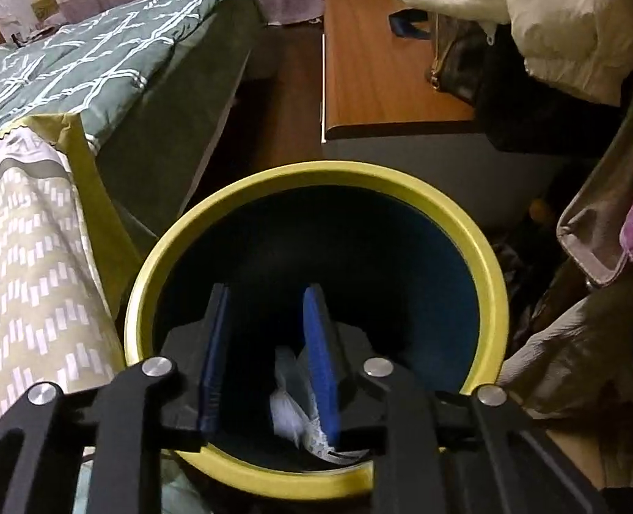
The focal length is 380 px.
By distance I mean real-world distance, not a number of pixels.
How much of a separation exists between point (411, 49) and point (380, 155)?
1.037 feet

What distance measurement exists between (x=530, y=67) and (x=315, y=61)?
2107 mm

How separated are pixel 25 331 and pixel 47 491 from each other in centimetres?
16.5

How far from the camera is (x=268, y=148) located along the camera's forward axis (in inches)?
61.13

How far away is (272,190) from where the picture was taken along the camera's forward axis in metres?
0.287

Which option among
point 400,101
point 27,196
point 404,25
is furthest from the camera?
point 404,25

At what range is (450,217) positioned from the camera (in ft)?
0.793

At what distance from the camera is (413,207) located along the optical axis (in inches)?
10.52

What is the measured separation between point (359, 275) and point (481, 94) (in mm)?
227

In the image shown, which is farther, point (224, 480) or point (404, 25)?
point (404, 25)

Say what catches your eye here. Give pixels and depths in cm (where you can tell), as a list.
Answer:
- yellow-rimmed bin (493, 268): 21.2 cm
- pale crumpled wrapper (291, 406)

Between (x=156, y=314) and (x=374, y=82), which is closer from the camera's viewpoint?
(x=156, y=314)

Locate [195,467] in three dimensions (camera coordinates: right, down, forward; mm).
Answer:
(-56, 108, 161)

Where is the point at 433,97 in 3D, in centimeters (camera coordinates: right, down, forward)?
(20.0, -25.3, 55.9)

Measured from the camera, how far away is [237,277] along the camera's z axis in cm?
30.6

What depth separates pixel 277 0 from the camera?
2266 mm

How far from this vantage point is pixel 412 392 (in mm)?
74

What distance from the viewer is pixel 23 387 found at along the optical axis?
139 millimetres
